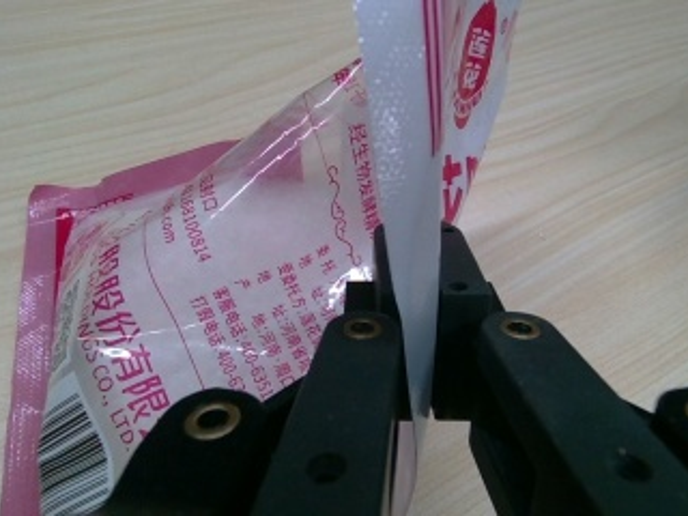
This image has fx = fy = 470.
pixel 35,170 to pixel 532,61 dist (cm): 25.7
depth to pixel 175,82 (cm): 22.7
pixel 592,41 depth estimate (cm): 28.7
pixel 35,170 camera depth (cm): 19.1
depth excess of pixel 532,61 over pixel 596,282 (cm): 8.5
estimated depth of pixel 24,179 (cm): 18.8
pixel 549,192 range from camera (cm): 20.8
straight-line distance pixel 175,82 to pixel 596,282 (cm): 20.9
